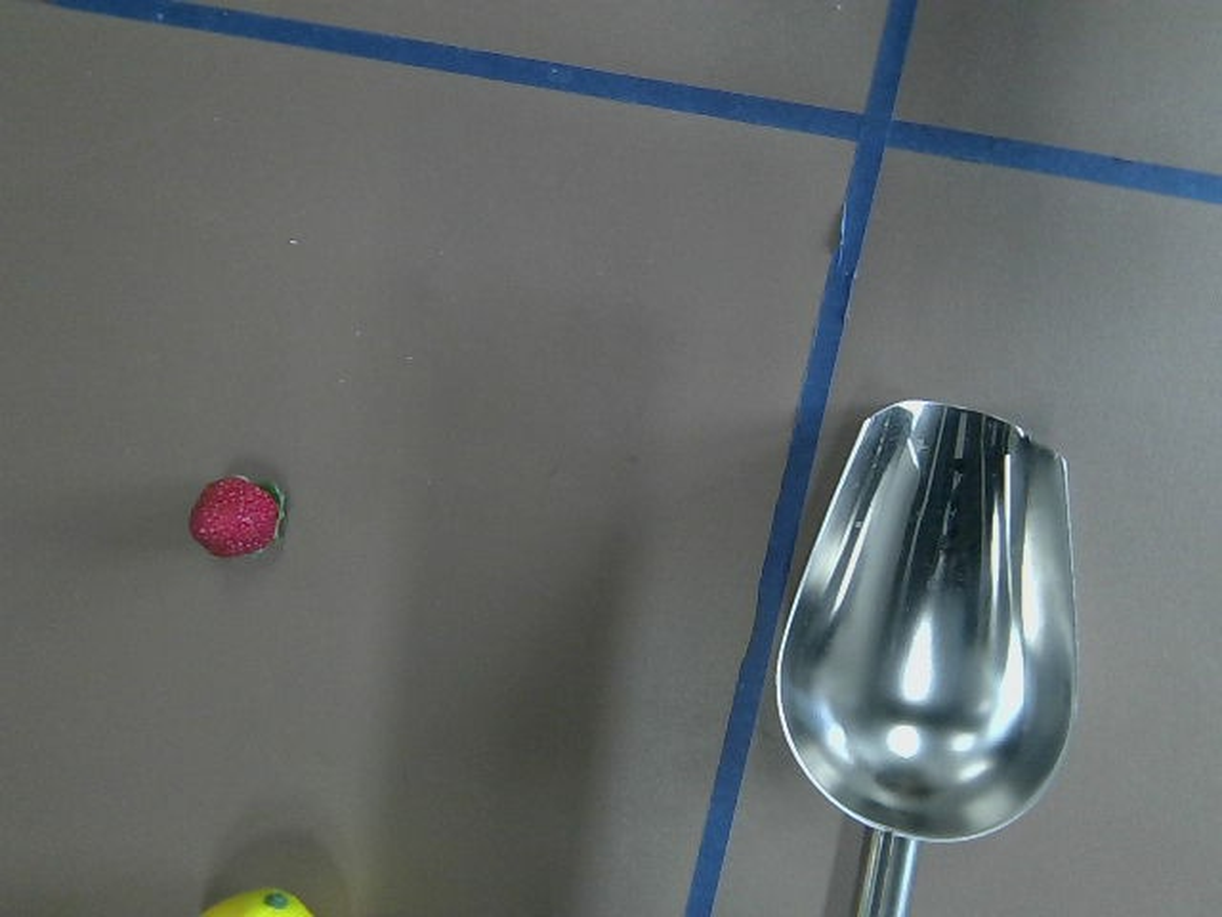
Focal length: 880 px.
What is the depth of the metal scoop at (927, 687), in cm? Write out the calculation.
True span ~ 15.0 cm
Opposite edges: (927, 402), (927, 841)
Span in the image = 841 - 402 = 439 px
Distance from the camera = focal length * true span / span in the image = 880 * 15.0 / 439 = 30.1 cm
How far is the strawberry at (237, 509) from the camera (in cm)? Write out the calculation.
True span ~ 3.1 cm
Opposite edges: (237, 476), (237, 556)
Span in the image = 556 - 476 = 80 px
Distance from the camera = focal length * true span / span in the image = 880 * 3.1 / 80 = 34.1 cm
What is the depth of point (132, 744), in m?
0.370
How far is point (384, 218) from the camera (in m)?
0.348
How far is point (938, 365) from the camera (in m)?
0.325
